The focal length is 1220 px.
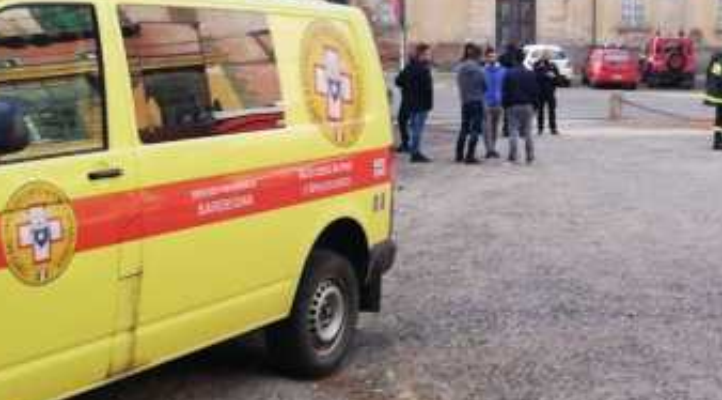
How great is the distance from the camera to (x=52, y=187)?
4550 millimetres

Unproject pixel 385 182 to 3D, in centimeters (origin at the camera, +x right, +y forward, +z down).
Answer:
(14, 686, -10)

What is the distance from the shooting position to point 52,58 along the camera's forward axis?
15.4 feet

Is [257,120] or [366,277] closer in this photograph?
[257,120]

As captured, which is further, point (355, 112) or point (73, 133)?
point (355, 112)

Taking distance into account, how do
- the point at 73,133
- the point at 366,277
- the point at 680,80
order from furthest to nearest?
the point at 680,80 → the point at 366,277 → the point at 73,133

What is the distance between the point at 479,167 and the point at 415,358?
10500 mm

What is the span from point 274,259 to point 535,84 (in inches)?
485

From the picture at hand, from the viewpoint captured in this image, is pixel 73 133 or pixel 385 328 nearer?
pixel 73 133

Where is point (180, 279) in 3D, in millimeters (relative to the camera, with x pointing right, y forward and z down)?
(-752, 5215, 329)

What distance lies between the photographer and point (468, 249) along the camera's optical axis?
10.3 m

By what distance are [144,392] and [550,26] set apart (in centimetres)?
3964

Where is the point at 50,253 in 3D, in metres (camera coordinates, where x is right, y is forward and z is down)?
(-1.12, 4.55, 0.19)

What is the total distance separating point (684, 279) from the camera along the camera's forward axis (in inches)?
346

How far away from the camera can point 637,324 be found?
743 cm

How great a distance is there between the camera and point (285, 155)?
585cm

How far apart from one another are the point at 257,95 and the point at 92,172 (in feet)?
3.96

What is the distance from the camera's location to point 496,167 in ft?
55.8

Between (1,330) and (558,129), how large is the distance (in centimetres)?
2036

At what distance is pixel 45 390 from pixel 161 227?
0.79 metres

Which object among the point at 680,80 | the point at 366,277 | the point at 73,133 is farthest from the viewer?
the point at 680,80

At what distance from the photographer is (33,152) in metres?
4.51

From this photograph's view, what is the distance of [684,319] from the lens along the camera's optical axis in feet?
24.7
